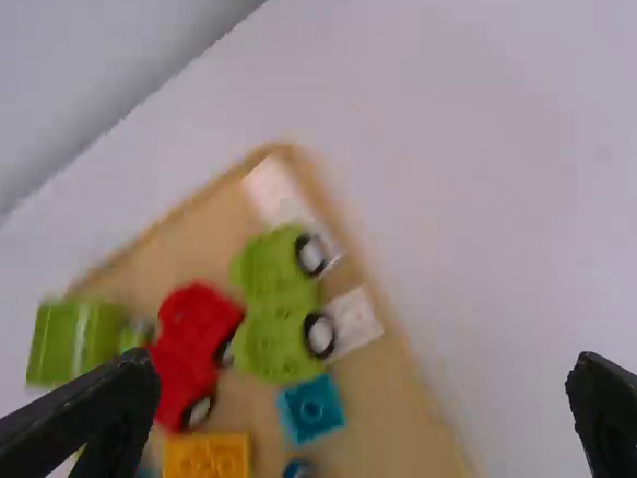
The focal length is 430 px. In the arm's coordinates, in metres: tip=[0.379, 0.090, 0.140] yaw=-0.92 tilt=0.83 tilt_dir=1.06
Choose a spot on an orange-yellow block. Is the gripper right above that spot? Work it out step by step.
Orange-yellow block: at (209, 454)
Spot straight below the gripper: (481, 356)
Offset right in the picture ≈ -0.167 m
Offset up in the picture ≈ -0.060 m
Picture right, in the arm's axes = (cos(yaw), sin(yaw)) = (cos(-0.92), sin(-0.92)) = (0.606, -0.796)
Picture up, in the arm's axes = (-sin(yaw), cos(yaw)) = (0.796, 0.606)
Move = offset right · picture right + offset up · picture up = -0.167 · (0.606, -0.796) + (-0.060) · (0.796, 0.606) = (-0.149, 0.097) m
Goal = tip + move = (0.379, 0.090) + (-0.149, 0.097) = (0.230, 0.187) m
Length of the move = √((-0.149)² + 0.097²) = 0.178 m
Lined up (within 0.02 m)? 0.178 ≥ 0.02, so no
